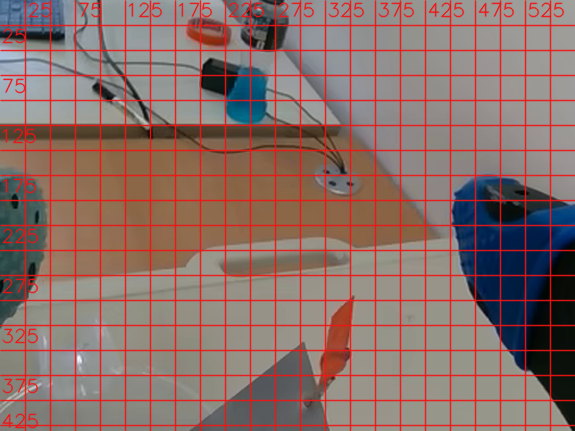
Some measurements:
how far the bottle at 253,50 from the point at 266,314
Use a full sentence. The straight-line distance between the bottle at 253,50 and the point at 266,314 is 60.3 cm.
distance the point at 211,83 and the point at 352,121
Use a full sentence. Measured point to point, the point at 211,83 and the point at 352,121 are 25.8 cm apart.
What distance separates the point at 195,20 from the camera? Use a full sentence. In this image, the depth of the point at 195,20 is roughly 119.4 cm.
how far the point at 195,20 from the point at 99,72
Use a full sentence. The point at 99,72 lies at a distance from the point at 195,20 of about 29.8 cm.
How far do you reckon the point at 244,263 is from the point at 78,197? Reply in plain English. Straight-line distance, the point at 244,263 to the point at 78,197: 39.0 cm.
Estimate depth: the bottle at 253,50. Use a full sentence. From where the picture was taken, the bottle at 253,50 is about 90.0 cm away.
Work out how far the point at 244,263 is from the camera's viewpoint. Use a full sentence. The point at 244,263 has a depth from the camera of 43.9 cm.
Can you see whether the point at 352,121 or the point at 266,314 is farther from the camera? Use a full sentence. Between the point at 352,121 and the point at 266,314, the more distant from the lens is the point at 352,121.
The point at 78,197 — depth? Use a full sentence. The camera sees the point at 78,197 at a depth of 74.7 cm.
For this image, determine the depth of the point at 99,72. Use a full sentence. The picture puts the point at 99,72 at a depth of 97.6 cm.
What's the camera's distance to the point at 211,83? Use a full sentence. The point at 211,83 lies at roughly 100.8 cm from the camera.
